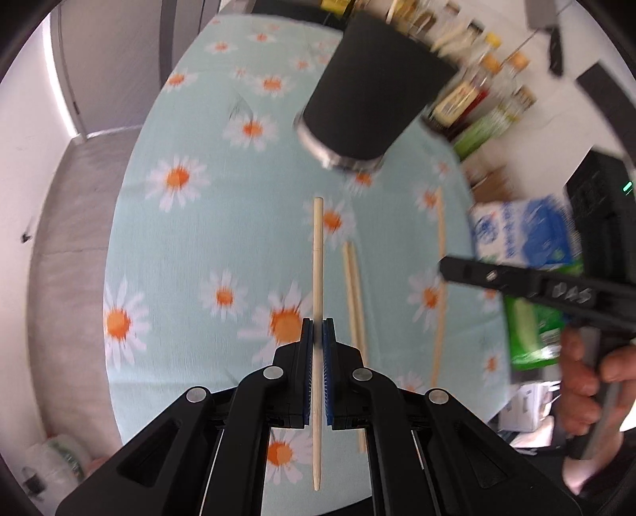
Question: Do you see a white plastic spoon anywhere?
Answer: no

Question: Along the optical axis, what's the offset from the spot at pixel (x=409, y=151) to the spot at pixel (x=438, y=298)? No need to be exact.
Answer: about -7 cm

